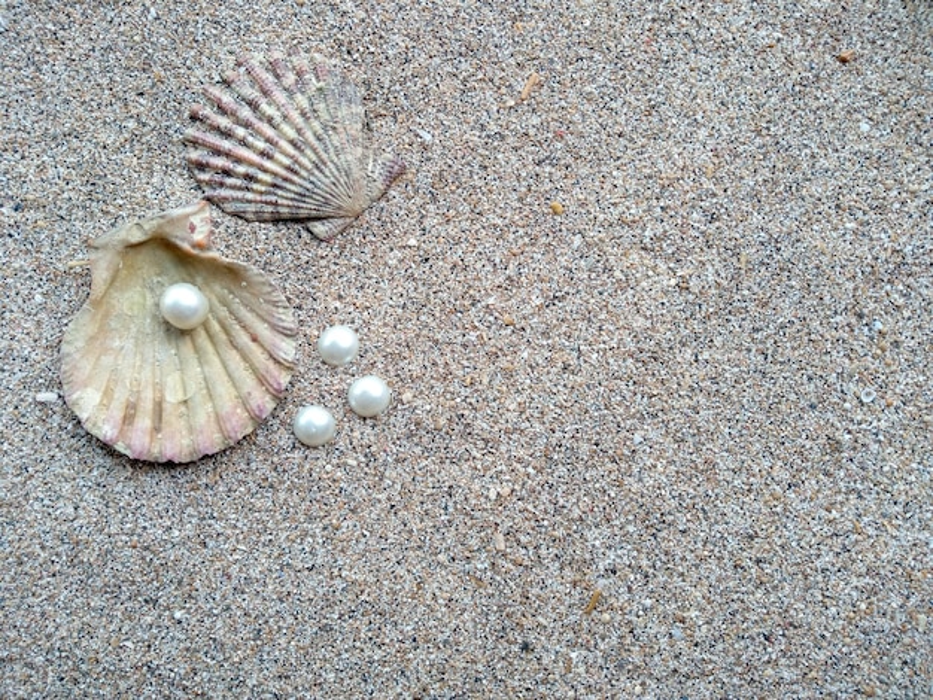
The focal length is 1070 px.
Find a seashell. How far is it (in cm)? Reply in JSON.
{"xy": [166, 359], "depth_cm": 21.7}
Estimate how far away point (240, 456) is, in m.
0.220
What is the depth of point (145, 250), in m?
0.214
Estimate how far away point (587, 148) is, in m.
0.228
